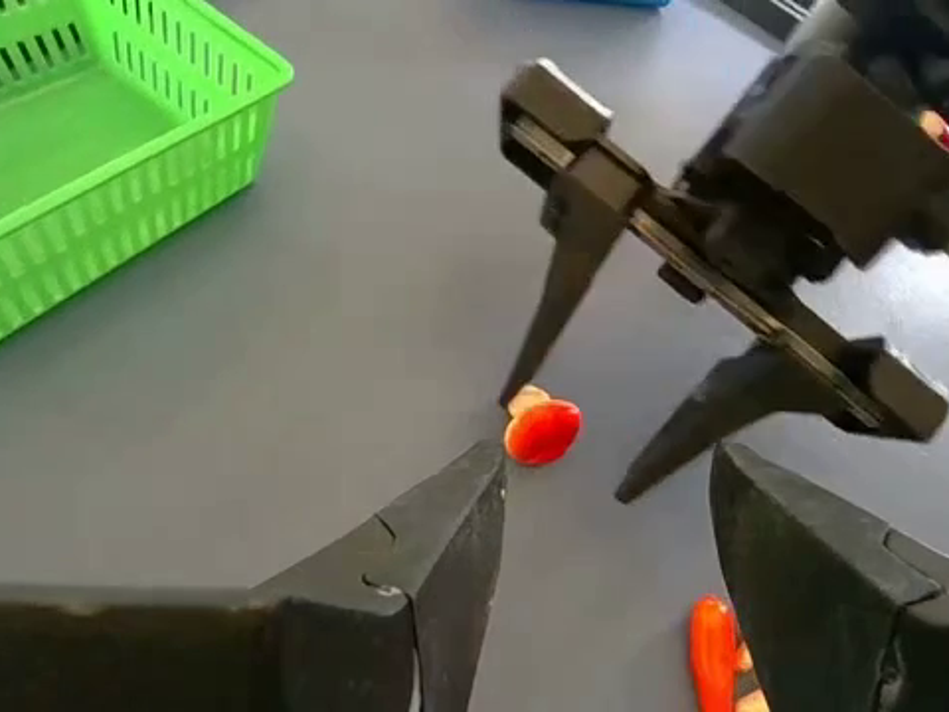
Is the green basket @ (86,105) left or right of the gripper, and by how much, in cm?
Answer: 20 cm left.
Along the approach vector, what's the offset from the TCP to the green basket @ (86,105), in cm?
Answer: About 18 cm.
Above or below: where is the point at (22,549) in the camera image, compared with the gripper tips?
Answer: Below.
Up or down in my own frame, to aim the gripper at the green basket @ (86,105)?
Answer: Up.
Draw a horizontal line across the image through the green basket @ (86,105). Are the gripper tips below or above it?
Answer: Below.
